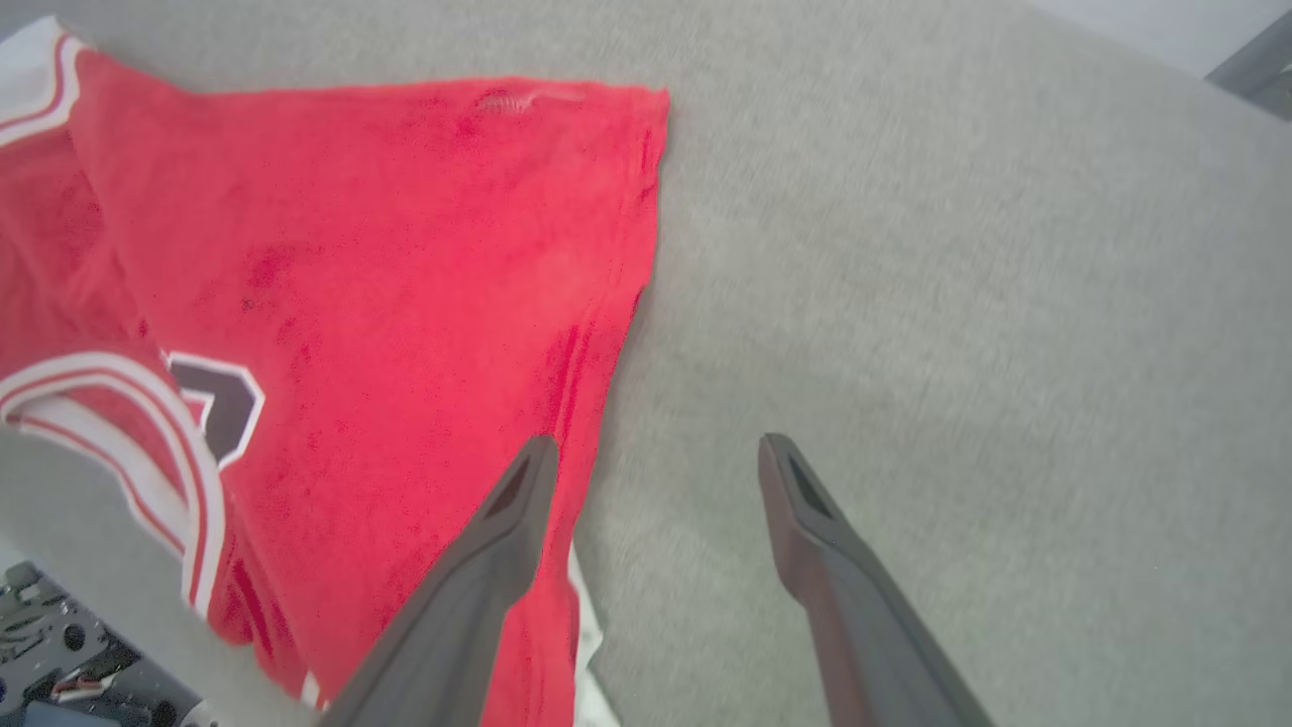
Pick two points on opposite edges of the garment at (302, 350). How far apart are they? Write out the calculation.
True size ≈ 26.3 cm
Edges: (265, 669), (333, 90)
Size in pixels = √((333 - 265)² + (669 - 90)²) = 583 px
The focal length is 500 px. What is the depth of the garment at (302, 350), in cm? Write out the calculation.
Distance = focal length · true size / size in pixels = 500 · 26.3 / 583 = 22.6 cm
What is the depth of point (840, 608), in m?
0.067
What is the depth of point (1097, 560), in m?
0.182
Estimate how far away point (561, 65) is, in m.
0.233
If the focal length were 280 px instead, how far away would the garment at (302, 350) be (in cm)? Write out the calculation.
Distance = focal length · true size / size in pixels = 280 · 26.3 / 583 = 12.6 cm
